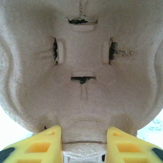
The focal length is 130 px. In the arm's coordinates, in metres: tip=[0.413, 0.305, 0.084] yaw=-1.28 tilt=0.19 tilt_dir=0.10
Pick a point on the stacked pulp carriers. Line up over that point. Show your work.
Stacked pulp carriers: at (83, 68)
Spot straight below the gripper: (83, 134)
Offset right in the image: about 0.000 m
Offset up in the image: about 0.042 m
Image right, in the arm's axes = (cos(yaw), sin(yaw)) = (cos(-1.28), sin(-1.28)) = (0.287, -0.958)
Image up, in the arm's axes = (-sin(yaw), cos(yaw)) = (0.958, 0.287)
Move = offset right * image right + offset up * image up = 0.000 * (0.287, -0.958) + 0.042 * (0.958, 0.287) = (0.040, 0.012) m
Goal = tip + move = (0.413, 0.305) + (0.040, 0.012) = (0.453, 0.317) m
Distance to move = sqrt(0.040^2 + 0.012^2) = 0.042 m
Lined up before moving (within 0.02 m)? 0.042 >= 0.02, so no
